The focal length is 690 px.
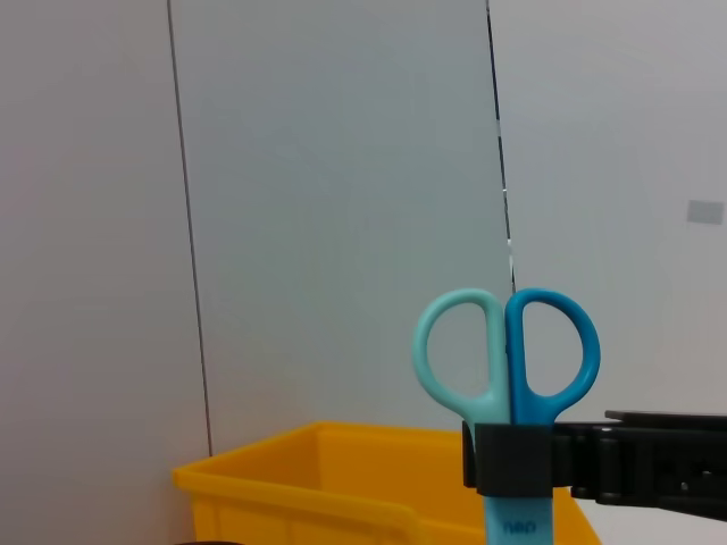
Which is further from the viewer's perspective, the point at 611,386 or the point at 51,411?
the point at 611,386

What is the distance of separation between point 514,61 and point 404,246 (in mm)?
258

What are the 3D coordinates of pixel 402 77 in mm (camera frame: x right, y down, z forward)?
(44, -186, 653)

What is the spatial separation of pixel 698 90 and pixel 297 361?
0.436 meters

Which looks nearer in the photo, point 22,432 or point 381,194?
point 22,432

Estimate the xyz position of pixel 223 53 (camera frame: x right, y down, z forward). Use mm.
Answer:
(-96, -161, 506)

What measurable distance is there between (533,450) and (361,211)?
0.397 m

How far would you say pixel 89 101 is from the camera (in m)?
0.429

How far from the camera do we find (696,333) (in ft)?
2.125

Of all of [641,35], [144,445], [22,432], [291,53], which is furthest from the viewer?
[641,35]

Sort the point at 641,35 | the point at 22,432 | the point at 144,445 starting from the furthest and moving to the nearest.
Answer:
the point at 641,35 → the point at 144,445 → the point at 22,432

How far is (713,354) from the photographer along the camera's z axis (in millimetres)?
640

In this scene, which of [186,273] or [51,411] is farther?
[186,273]

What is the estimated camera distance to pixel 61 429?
402 mm

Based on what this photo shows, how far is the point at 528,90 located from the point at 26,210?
0.527 metres

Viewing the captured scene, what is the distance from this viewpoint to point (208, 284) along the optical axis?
0.483m

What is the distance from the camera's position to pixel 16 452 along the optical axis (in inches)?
15.06

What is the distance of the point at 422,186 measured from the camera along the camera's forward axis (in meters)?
0.664

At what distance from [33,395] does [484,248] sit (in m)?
0.477

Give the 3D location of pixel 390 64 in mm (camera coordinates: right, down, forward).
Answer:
(32, -196, 642)

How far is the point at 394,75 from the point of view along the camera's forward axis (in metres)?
0.645

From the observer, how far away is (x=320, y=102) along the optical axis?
574mm

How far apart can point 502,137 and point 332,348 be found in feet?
1.108
